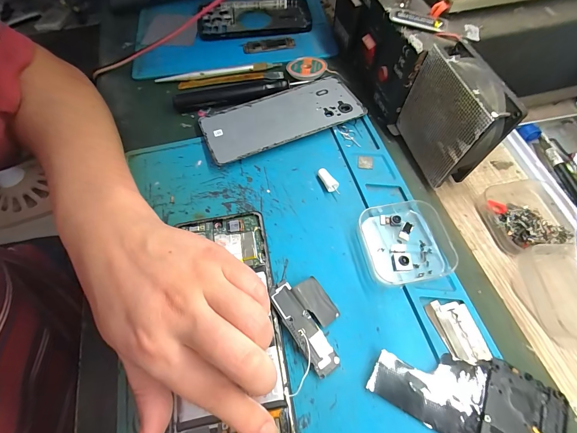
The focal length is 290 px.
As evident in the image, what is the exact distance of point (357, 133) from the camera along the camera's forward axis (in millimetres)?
287

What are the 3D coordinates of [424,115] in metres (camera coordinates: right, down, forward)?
(0.112, -0.083, 0.237)

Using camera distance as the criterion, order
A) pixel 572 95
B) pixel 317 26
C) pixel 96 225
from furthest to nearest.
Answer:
pixel 317 26 → pixel 572 95 → pixel 96 225

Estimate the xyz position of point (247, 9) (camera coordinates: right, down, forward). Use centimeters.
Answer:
(-5.5, -27.9, 38.5)

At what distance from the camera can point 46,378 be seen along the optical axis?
265 mm

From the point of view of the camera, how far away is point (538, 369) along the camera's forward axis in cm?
18.5

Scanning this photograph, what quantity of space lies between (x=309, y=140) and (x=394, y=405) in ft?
0.73

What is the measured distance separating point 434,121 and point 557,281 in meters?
0.15

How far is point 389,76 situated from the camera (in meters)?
0.25

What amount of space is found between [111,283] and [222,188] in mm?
124

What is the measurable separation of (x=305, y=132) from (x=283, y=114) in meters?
0.04

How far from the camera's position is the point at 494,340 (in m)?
0.19

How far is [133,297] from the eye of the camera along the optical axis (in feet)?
0.51

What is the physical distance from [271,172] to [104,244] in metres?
0.15

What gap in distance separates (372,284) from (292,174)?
119 millimetres

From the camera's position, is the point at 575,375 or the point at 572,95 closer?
the point at 575,375

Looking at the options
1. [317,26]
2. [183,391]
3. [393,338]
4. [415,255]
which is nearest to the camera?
[183,391]

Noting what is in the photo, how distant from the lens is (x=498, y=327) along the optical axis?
20.0 centimetres

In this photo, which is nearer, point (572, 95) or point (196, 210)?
point (196, 210)

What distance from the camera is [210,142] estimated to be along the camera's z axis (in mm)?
280

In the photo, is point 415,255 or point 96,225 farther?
point 415,255

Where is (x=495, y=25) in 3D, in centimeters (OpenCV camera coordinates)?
(16.4, -15.1, 22.6)

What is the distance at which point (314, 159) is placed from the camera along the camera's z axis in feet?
0.90
